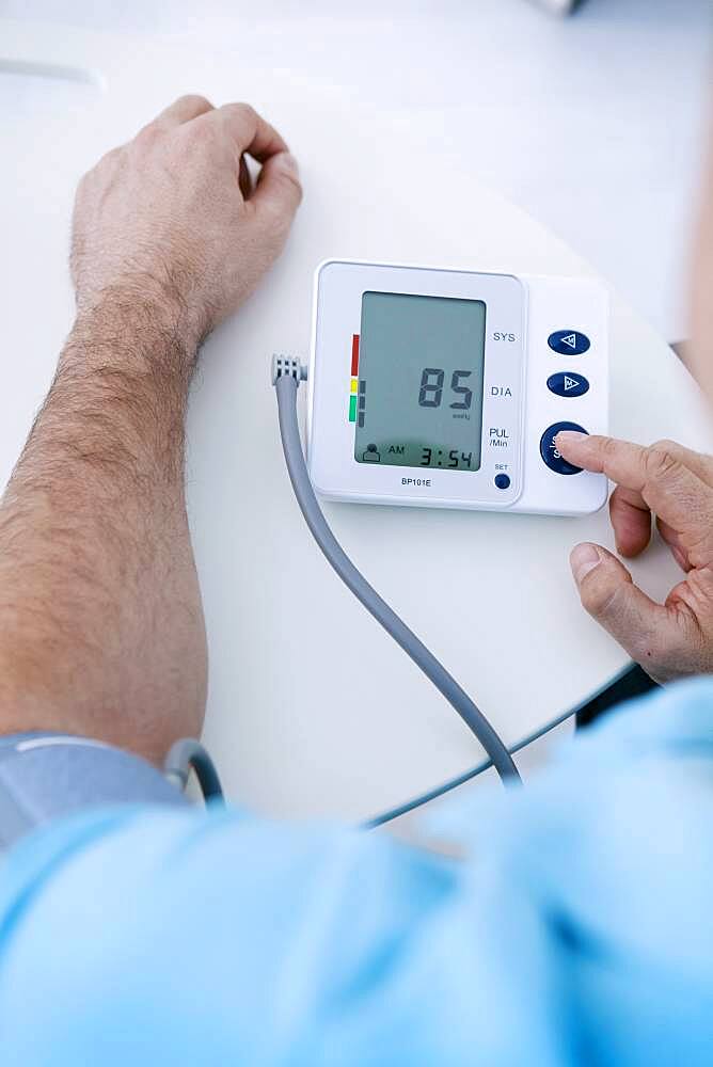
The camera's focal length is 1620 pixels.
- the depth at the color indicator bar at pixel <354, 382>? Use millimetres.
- About 765 millimeters.
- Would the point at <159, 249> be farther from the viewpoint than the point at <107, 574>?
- Yes.
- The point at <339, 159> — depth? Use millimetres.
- About 858 millimeters.
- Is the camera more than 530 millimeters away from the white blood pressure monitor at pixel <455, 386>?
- Yes.
